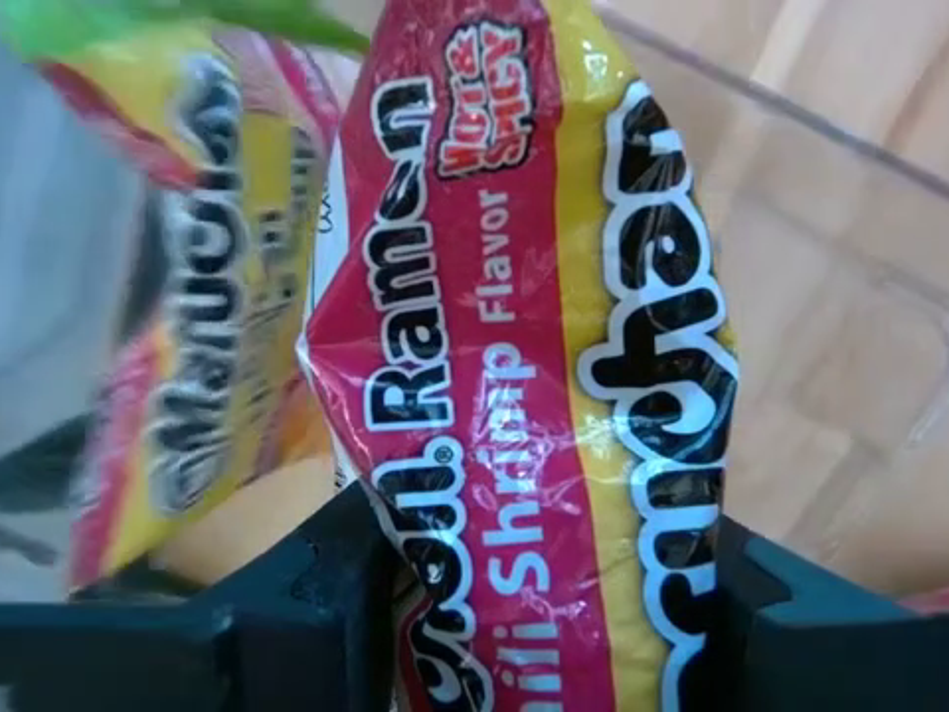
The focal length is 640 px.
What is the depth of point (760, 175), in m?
0.196
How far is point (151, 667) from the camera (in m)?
0.036
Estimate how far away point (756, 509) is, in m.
0.220
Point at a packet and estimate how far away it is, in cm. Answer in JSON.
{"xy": [518, 358], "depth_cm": 6.9}
